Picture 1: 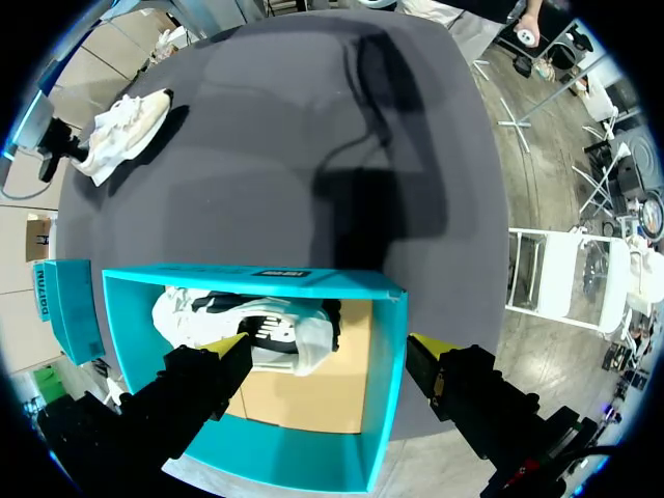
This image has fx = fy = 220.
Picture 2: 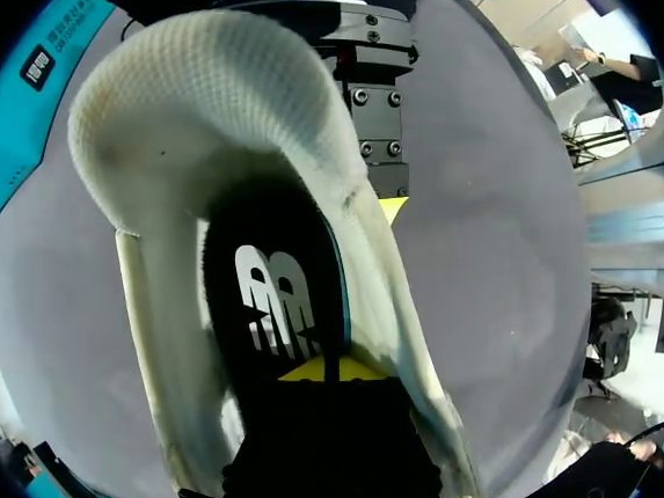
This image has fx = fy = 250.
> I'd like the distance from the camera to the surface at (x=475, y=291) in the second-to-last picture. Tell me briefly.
That's 282 mm.
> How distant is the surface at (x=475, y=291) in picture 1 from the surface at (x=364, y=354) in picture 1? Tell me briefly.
About 195 mm, straight-line.
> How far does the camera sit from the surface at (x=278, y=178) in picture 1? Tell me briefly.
298 mm or so.
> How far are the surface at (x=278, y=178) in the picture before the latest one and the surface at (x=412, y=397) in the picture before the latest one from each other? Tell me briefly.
Roughly 405 mm.
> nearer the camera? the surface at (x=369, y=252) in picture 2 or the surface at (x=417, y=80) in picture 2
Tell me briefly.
Looks like the surface at (x=369, y=252) in picture 2.
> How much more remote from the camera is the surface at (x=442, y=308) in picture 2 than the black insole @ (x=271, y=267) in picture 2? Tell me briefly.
Looks like 35 mm.
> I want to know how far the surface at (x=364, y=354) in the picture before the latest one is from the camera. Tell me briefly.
I'd say 289 mm.
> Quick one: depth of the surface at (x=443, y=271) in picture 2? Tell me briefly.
The camera is 151 mm from the surface at (x=443, y=271) in picture 2.
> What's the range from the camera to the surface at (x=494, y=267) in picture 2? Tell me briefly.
I'd estimate 159 mm.
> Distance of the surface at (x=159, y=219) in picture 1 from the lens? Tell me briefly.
Depth: 315 mm.
